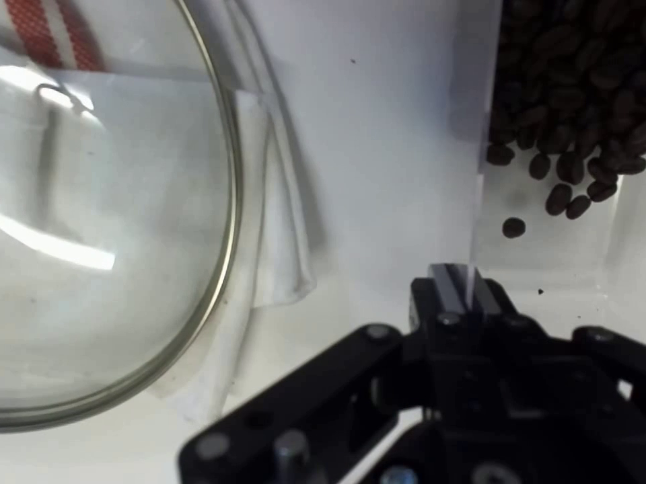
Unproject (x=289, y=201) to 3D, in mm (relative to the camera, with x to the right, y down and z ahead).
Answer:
(-13, -16, 197)

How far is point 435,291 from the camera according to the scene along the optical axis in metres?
0.152

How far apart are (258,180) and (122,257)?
6.0 cm

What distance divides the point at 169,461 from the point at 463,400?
0.740ft

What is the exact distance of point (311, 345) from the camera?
0.778 feet

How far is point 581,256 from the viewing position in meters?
0.221

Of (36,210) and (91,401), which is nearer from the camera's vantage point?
(36,210)

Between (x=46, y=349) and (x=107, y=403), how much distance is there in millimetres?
39

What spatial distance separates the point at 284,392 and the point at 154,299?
125 mm

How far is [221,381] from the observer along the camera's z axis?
22.2cm

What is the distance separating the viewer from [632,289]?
22.8 cm

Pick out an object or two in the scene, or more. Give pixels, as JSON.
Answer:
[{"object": "clear container", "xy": [554, 258]}]

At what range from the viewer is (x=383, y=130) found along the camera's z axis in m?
0.197

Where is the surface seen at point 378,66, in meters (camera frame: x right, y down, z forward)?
(0.021, -0.067, 0.187)

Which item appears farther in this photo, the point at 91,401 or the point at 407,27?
the point at 91,401

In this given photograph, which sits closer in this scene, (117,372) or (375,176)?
(375,176)

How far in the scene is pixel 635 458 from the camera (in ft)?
0.239

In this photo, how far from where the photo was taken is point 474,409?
0.088 meters
